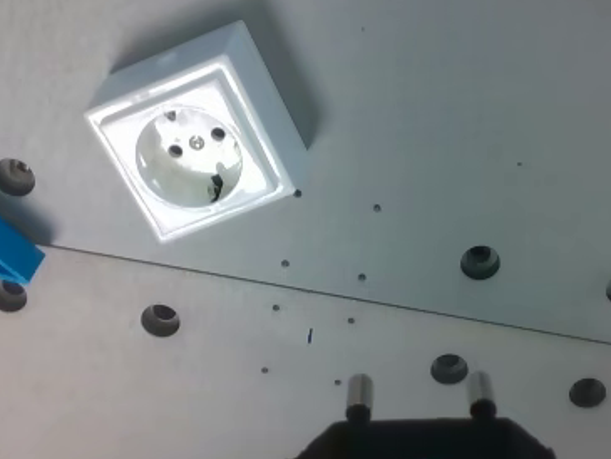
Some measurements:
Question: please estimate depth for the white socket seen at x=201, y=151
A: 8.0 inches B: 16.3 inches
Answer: B: 16.3 inches

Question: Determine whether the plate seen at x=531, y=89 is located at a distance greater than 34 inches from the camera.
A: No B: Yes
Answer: A: No

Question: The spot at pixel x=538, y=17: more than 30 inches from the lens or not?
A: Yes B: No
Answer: B: No

